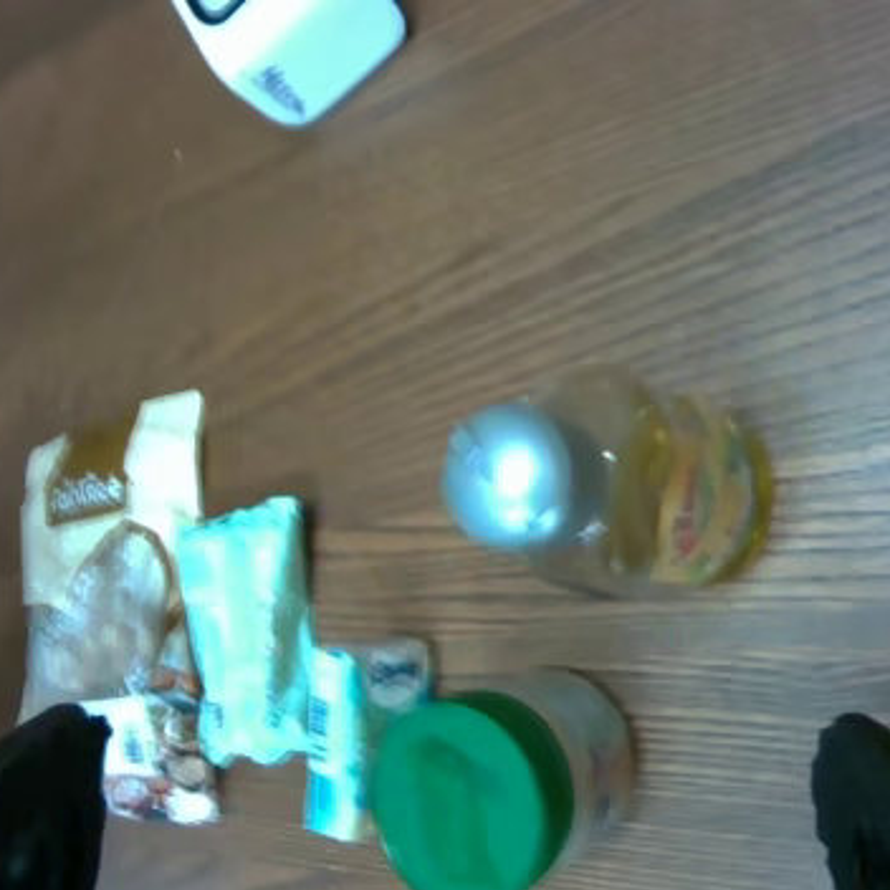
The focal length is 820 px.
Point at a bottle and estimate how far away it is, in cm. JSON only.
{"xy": [608, 481], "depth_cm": 18.2}
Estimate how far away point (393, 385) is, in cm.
39.5
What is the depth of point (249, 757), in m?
0.42
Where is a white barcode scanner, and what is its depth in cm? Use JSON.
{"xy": [289, 49], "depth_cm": 39.4}
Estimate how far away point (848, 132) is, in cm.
29.9
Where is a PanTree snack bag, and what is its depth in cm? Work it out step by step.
Pixel: (115, 476)
Edge pixels: (110, 697), (113, 424)
Size in pixels = √((113 - 110)² + (697 - 424)²) = 273 px
Physical size ≈ 15.4 cm
Distance = focal length · physical size / size in pixels = 820 · 15.4 / 273 = 46.3 cm
